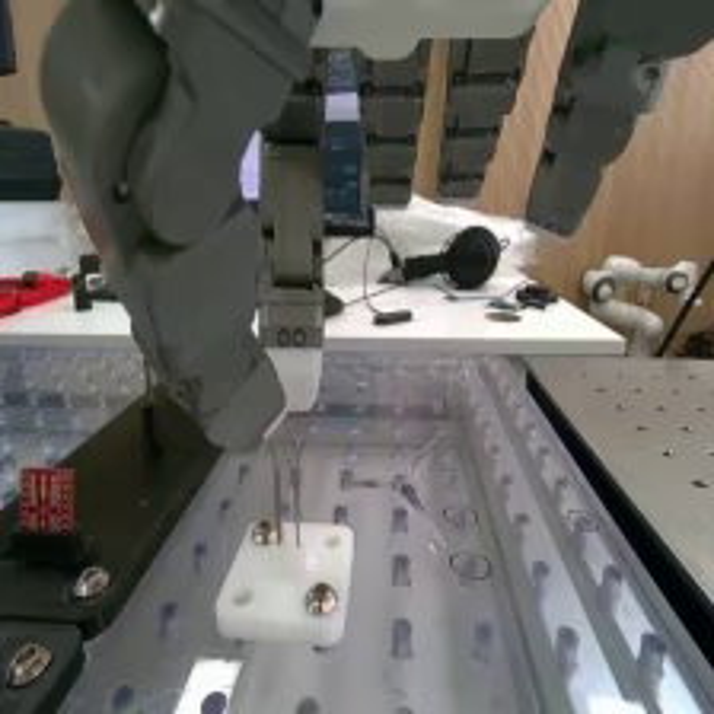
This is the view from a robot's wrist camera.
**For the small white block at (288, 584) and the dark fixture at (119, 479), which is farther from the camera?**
The dark fixture

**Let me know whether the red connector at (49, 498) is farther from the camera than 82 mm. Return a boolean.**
True

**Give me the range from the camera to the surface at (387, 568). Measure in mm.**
157 mm

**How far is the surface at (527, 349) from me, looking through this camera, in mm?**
636 mm

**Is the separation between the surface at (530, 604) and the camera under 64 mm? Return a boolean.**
False

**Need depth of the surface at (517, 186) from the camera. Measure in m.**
2.348 m

